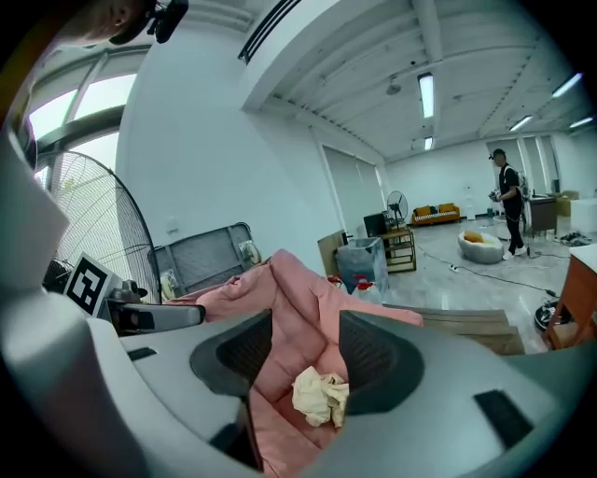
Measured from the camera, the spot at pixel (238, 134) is 115 centimetres away.
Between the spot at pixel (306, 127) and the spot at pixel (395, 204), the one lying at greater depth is the spot at pixel (395, 204).
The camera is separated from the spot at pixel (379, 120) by 222 centimetres.
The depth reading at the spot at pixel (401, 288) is 179 centimetres.
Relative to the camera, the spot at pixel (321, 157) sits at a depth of 201 centimetres.
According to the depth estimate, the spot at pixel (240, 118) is 116 centimetres from the camera.
